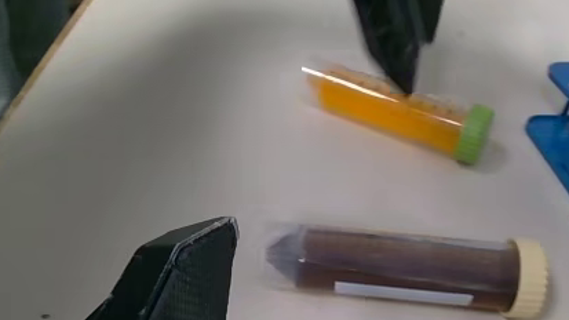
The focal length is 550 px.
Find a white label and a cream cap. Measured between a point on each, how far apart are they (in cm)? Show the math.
White label: at (345, 288), depth ≈ 21.2 cm
Cream cap: at (528, 305), depth ≈ 21.3 cm
Difference in the image plane ≈ 7.2 cm
Depth difference = 21.3 − 21.2 = 0.1 cm
Straight-line distance = √(difference in the image plane² + depth difference²) = √(7.2² + 0.1²) = 7.2 cm
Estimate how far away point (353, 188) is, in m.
0.27
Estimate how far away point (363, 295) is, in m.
0.22
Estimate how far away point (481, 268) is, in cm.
21.2
